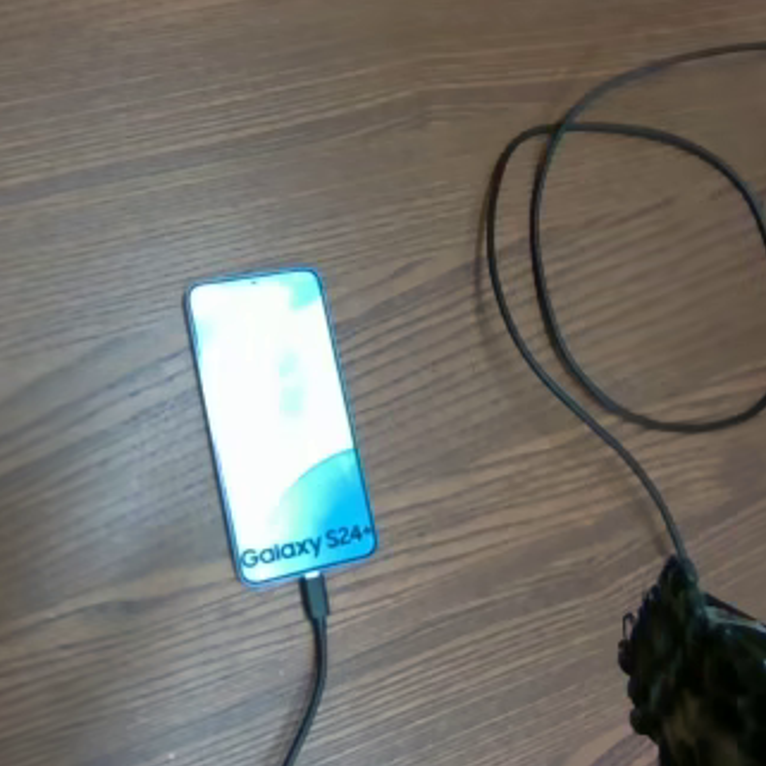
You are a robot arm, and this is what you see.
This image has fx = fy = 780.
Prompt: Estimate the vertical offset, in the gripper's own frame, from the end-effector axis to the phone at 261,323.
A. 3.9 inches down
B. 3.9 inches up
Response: A

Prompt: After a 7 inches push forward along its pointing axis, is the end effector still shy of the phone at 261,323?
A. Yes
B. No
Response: A

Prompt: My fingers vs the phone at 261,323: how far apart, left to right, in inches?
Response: 0.4 inches left

